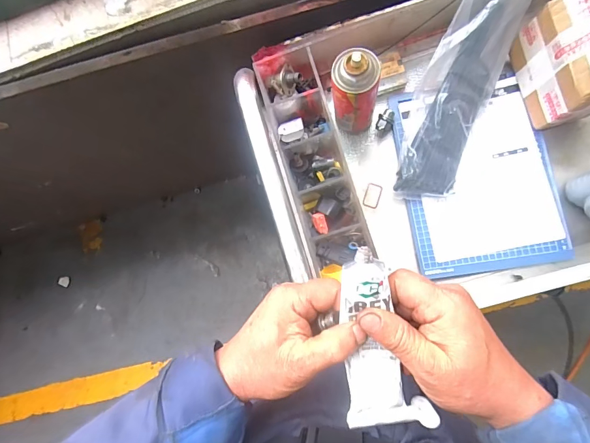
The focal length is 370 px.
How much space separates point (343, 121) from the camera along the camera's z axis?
1.890 feet

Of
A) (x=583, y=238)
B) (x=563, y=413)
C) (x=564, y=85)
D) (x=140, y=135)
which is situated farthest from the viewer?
(x=140, y=135)

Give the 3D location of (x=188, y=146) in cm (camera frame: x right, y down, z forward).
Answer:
(-40.2, -28.4, 140.0)

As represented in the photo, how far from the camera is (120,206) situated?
145.6cm

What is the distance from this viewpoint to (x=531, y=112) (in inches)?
22.54

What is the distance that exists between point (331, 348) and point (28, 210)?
1.49m

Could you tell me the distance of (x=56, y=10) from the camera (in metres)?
0.56

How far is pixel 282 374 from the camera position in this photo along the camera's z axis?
27.0 cm

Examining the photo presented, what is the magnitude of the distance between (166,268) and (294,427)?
1184 millimetres

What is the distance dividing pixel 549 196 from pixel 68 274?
1.58 metres

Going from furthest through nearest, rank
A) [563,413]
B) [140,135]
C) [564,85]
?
[140,135] > [564,85] > [563,413]

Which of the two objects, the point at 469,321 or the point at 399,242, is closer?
the point at 469,321

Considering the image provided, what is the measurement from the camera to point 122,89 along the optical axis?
1.26m

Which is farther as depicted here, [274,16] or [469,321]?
[274,16]

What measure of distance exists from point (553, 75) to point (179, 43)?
0.54m

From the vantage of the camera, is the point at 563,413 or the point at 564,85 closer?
the point at 563,413

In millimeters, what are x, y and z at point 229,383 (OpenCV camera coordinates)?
(-49, 122, 280)

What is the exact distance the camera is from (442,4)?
0.55 meters

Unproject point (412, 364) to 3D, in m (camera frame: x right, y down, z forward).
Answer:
(0.081, 0.099, 0.257)

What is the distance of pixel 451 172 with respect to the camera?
22.73 inches

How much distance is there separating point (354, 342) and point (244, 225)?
1134mm

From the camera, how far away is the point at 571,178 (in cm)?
56.5

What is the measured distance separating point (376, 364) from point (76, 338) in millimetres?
1550
